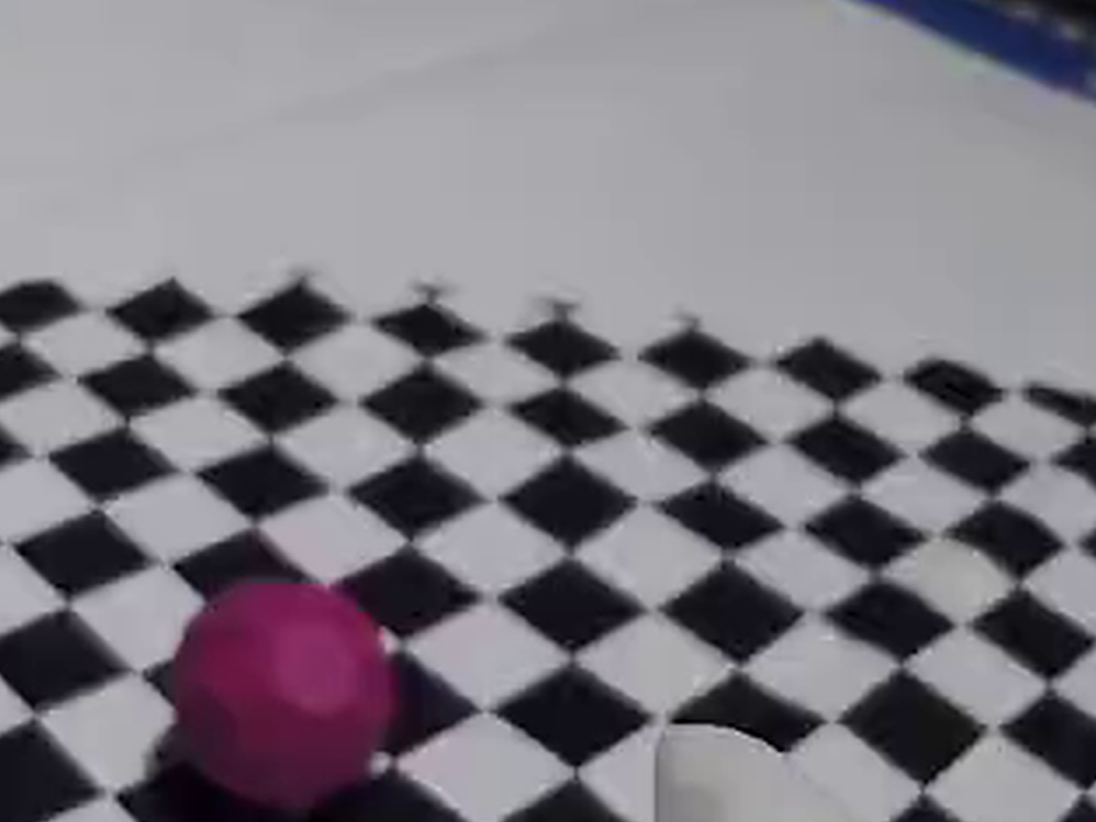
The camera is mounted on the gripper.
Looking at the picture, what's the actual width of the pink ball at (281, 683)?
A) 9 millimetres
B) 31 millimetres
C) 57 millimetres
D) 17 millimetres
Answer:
B
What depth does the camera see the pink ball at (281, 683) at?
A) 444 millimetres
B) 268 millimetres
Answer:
B
